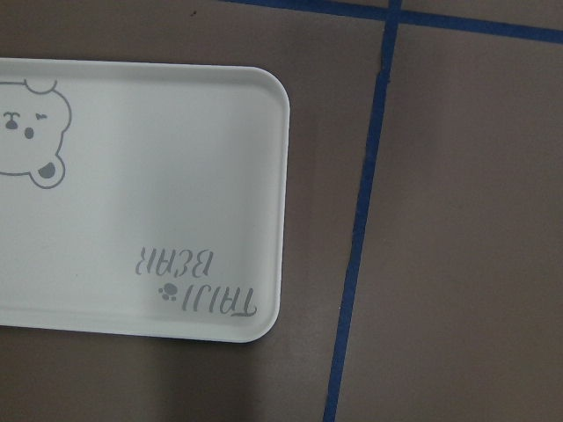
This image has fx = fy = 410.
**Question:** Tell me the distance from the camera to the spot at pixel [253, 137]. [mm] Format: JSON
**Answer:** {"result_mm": 332}

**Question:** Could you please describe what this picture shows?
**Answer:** A white rectangular tray with a bear drawing and the upside-down words "TAIJI BEAR" lies on a brownish surface marked with dark blue lines.

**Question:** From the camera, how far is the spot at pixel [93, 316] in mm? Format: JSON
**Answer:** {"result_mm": 348}

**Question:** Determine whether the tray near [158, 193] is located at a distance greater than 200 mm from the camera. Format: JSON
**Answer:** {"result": true}

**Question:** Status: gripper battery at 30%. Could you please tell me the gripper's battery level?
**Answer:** The gripper's battery is at 30%.

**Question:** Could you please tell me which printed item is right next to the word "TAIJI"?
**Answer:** A small paw print.

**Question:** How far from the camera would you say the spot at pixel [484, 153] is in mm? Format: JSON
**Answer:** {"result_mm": 328}

